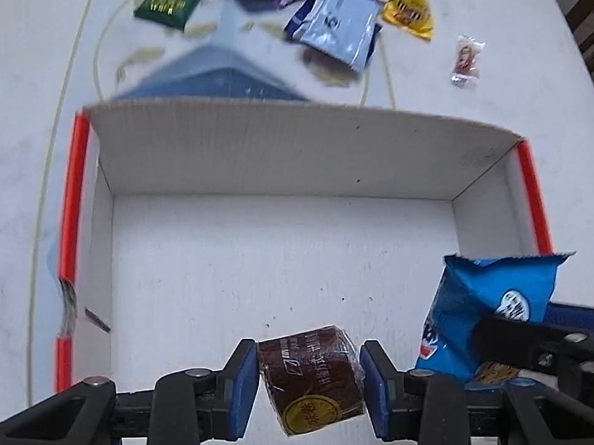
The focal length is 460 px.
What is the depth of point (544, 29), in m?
0.512
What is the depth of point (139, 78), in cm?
35.6
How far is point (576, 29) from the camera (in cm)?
93.4
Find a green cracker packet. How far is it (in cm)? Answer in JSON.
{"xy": [171, 0], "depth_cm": 37.6}
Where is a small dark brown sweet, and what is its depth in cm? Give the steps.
Location: (312, 370)
Endpoints: (300, 333), (327, 424)
Size in pixels = sqrt((327 - 300)^2 + (424 - 333)^2) = 95 px
Real size: about 3.1 cm
Distance from the camera = focal length * real size / size in pixels = 460 * 3.1 / 95 = 15.0 cm
